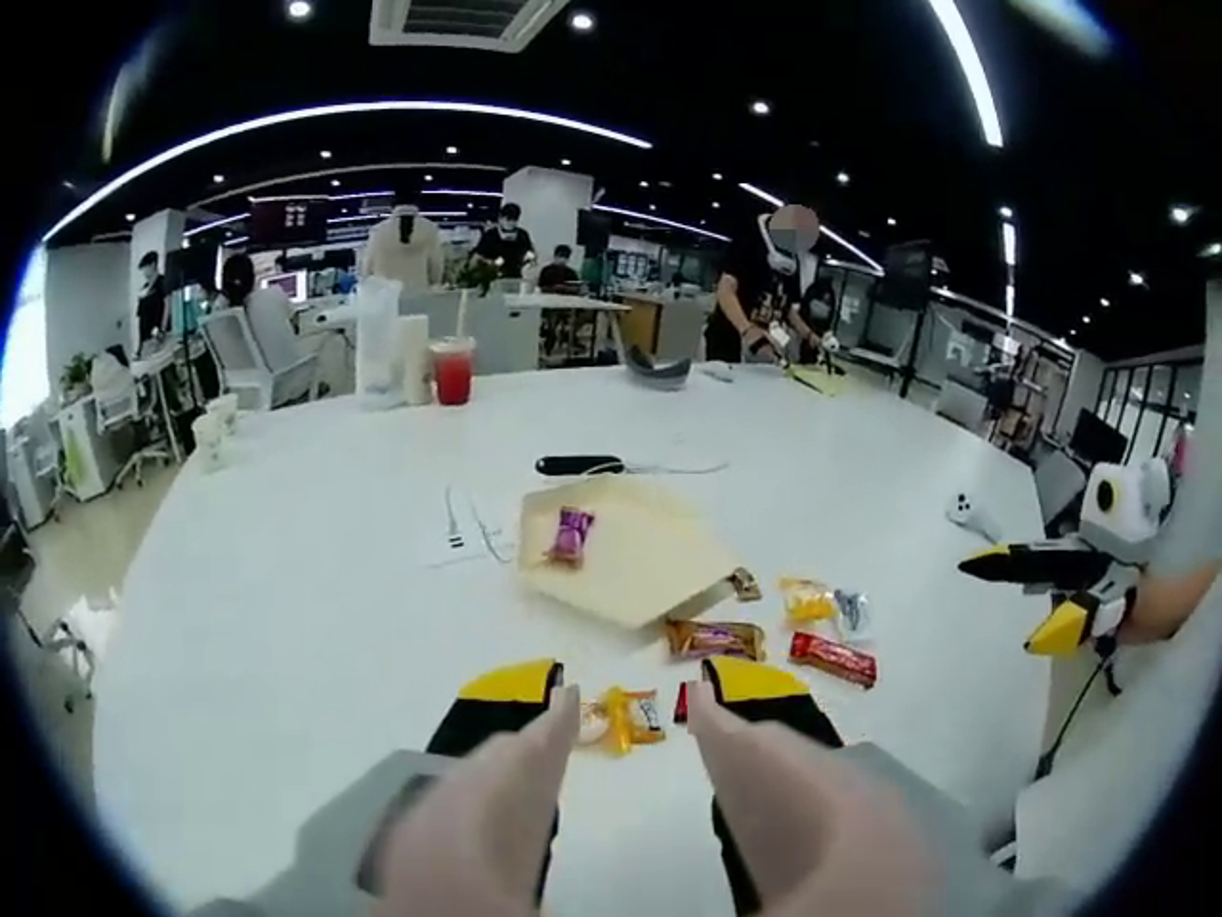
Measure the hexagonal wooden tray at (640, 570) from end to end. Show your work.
True size ≈ 20.3 cm
Endpoints: (522, 515), (723, 582)
Size in the image = √((723 − 522)² + (582 − 515)²) = 212 px
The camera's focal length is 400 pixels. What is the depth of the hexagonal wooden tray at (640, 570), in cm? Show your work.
Depth = focal length × true size / size in the image = 400 × 20.3 / 212 = 38.3 cm
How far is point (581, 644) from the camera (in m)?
0.299
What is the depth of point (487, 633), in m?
0.294
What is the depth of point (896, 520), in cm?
52.8
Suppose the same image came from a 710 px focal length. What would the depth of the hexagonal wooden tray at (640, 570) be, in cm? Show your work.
Depth = focal length × true size / size in the image = 710 × 20.3 / 212 = 68.0 cm
